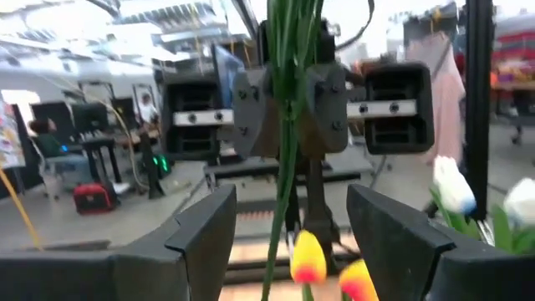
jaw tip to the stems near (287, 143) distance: 1.5 in
